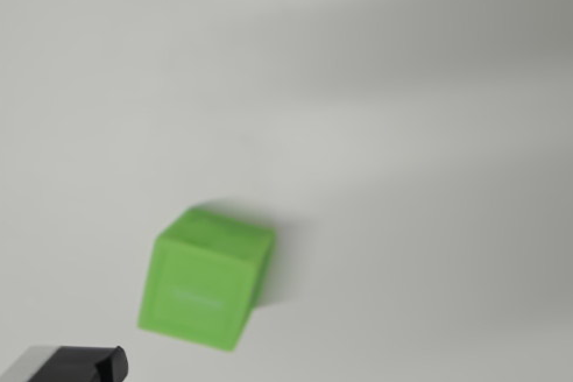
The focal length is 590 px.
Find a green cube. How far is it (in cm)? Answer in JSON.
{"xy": [209, 261], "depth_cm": 30.7}
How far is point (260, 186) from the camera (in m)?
0.349
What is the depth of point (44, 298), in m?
0.374
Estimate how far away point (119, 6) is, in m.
0.322
